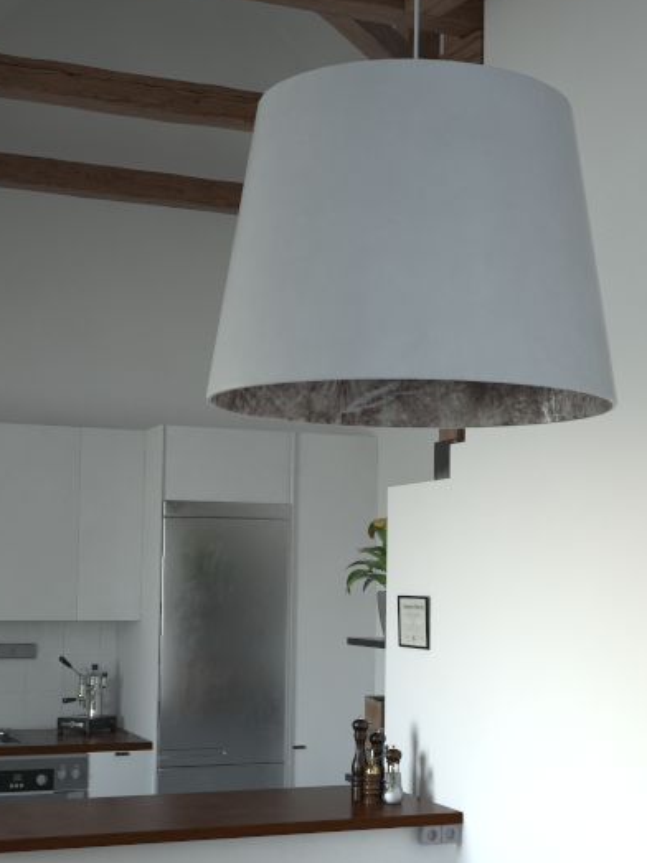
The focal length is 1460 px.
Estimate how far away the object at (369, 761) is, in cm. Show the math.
Edges: (367, 720), (363, 802)
Physical size ≈ 28.0 cm
Size in pixels = √((367 - 363)² + (802 - 720)²) = 82 px
Depth = focal length × physical size / size in pixels = 1460 × 28.0 / 82 = 498.5 cm
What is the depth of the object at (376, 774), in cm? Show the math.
Edges: (376, 737), (374, 803)
Physical size ≈ 22.4 cm
Size in pixels = √((376 - 374)² + (803 - 737)²) = 66 px
Depth = focal length × physical size / size in pixels = 1460 × 22.4 / 66 = 495.5 cm
